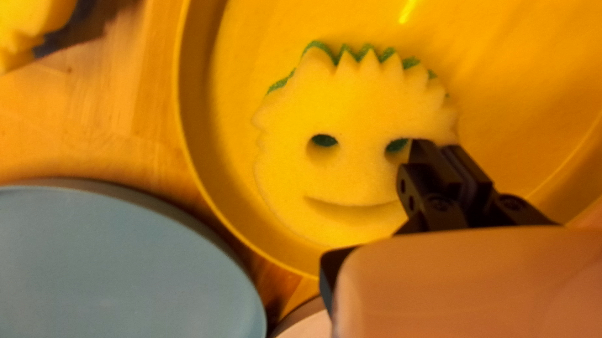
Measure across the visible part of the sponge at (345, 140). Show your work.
True size ≈ 9.6 cm
Opposite edges: (287, 227), (401, 58)
Size in pixels = sqrt((401 - 287)^2 + (227 - 58)^2) = 204 px
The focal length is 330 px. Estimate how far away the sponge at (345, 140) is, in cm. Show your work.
Depth = focal length * true size / size in pixels = 330 * 9.6 / 204 = 15.5 cm
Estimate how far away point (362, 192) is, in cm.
16.1
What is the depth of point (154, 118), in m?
0.185
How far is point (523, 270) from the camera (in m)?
0.069
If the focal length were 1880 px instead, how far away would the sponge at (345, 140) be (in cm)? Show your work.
Depth = focal length * true size / size in pixels = 1880 * 9.6 / 204 = 88.5 cm
